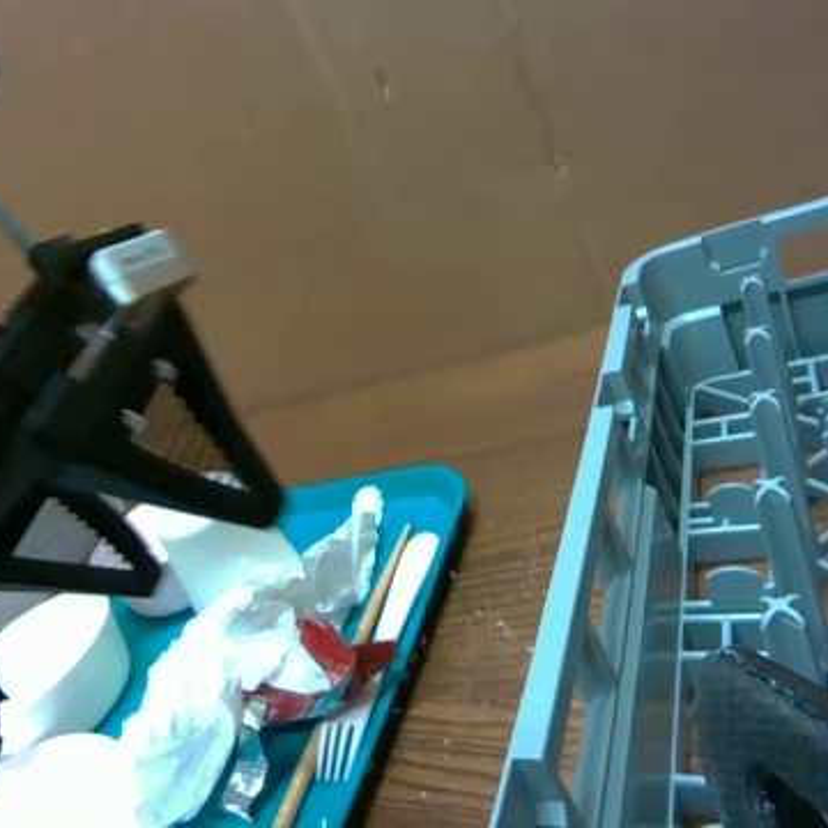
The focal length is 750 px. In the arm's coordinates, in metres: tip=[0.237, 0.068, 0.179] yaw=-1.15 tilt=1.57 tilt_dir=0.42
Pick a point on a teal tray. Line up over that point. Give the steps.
Teal tray: at (426, 495)
Going straight down, the gripper lands: below the image
Offset right in the image ≈ -0.031 m
Offset up in the image ≈ 0.350 m
Image right, in the arm's axes = (cos(yaw), sin(yaw)) = (cos(-1.15), sin(-1.15)) = (0.408, -0.913)
Image up, in the arm's axes = (-sin(yaw), cos(yaw)) = (0.913, 0.408)
Move = offset right × image right + offset up × image up = -0.031 × (0.408, -0.913) + 0.350 × (0.913, 0.408) = (0.307, 0.171) m
Target = tip + move = (0.237, 0.068) + (0.307, 0.171) = (0.544, 0.239) m
Length of the move = √(0.307² + 0.171²) = 0.351 m
Lined up before the move (within 0.02 m)? 0.351 ≥ 0.02, so no
